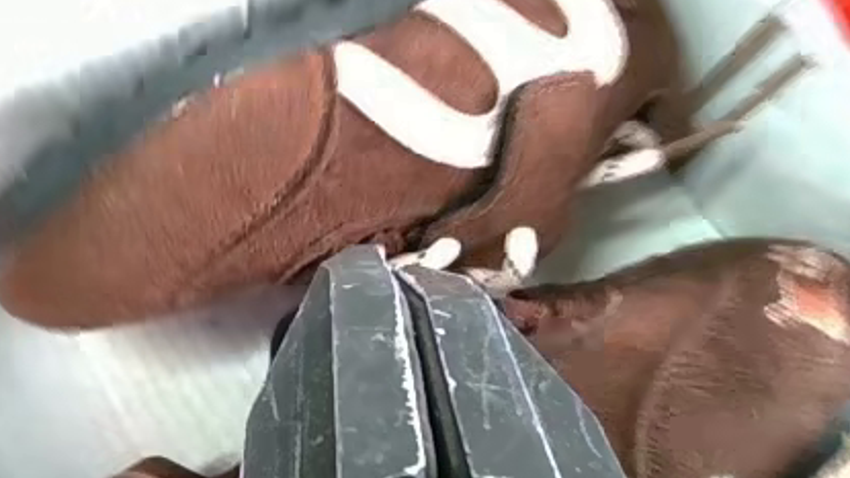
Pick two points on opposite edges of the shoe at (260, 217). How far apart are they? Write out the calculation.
True span ≈ 15.1 cm
Endpoints: (21, 317), (677, 44)
Span in pixels = √((677 − 21)² + (317 − 44)²) = 711 px
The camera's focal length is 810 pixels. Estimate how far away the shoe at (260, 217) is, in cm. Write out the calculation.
Distance from the camera = focal length × true span / span in pixels = 810 × 15.1 / 711 = 17.2 cm
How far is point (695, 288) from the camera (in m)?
0.150
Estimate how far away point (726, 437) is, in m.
0.132
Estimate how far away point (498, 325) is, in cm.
7.8
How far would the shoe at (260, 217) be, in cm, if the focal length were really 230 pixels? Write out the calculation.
Distance from the camera = focal length × true span / span in pixels = 230 × 15.1 / 711 = 4.9 cm
